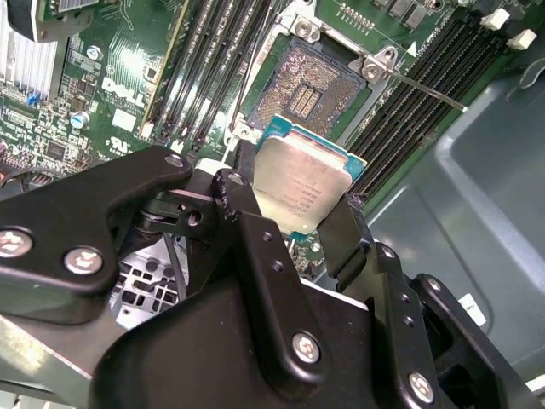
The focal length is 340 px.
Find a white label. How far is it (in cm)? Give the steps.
Position in the image: (125, 121)
Edge pixels: (114, 116), (134, 124)
Apparent span = √((134 - 114)² + (124 - 116)²) = 22 px
Physical span ≈ 1.3 cm
Distance = focal length · physical span / apparent span = 340 · 1.3 / 22 = 20.1 cm
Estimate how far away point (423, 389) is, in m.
0.067
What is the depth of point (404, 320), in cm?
8.6
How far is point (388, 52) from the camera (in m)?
0.191
